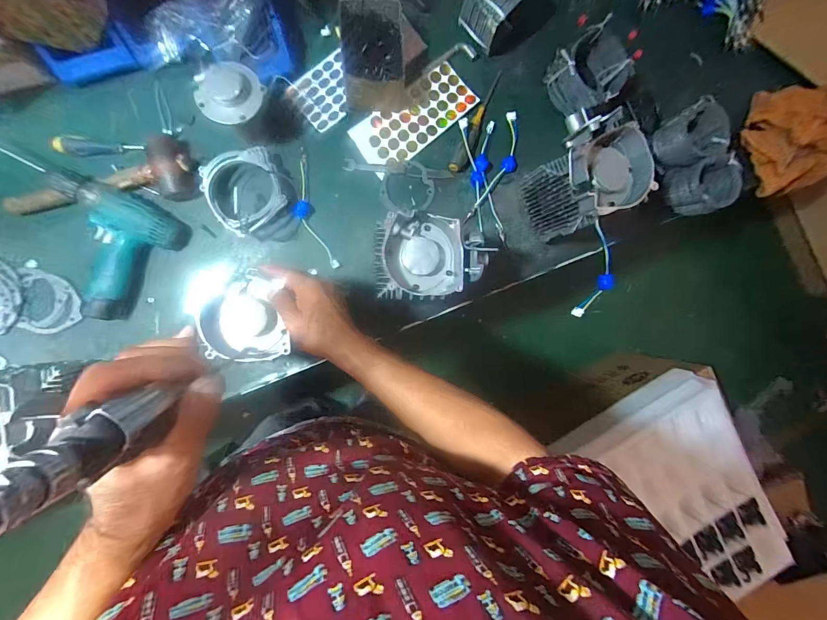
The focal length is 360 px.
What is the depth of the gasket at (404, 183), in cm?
68.0
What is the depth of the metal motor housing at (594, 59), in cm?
66.7
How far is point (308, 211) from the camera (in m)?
0.641
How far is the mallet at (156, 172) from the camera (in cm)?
59.4
